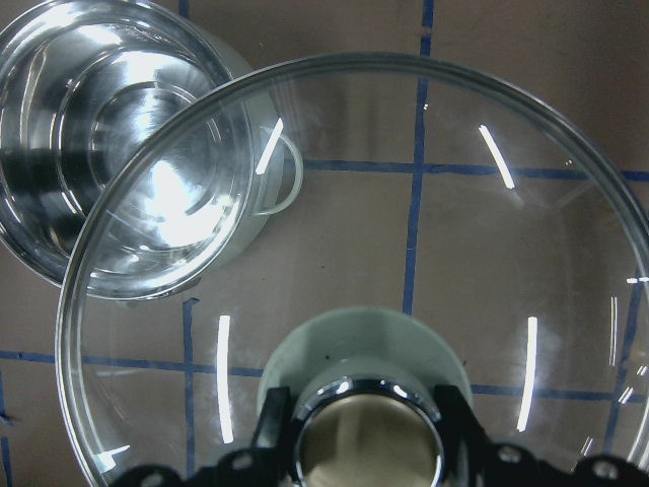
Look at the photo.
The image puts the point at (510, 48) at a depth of forty-six centimetres.
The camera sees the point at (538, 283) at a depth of forty-nine centimetres.
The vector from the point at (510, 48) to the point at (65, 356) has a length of forty-five centimetres.
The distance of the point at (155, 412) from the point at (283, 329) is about nineteen centimetres.
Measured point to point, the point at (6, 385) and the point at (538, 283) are sixty-three centimetres apart.
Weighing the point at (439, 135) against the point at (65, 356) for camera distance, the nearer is the point at (65, 356).
